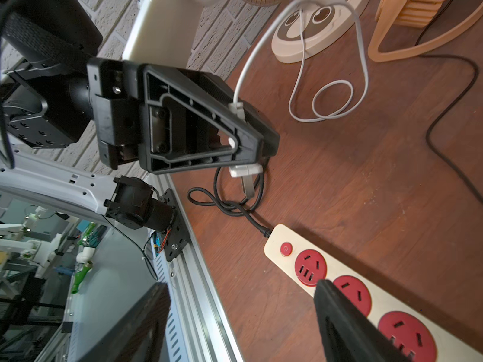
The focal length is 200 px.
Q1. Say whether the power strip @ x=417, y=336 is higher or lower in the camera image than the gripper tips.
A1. Lower

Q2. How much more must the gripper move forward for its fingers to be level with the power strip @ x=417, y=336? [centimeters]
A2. 2.6 centimeters

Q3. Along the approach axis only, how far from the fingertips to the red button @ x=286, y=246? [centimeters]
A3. 12.7 centimeters

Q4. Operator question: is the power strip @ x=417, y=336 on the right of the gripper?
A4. Yes

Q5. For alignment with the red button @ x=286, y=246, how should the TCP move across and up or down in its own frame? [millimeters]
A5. 50 millimeters to the right and 95 millimeters down

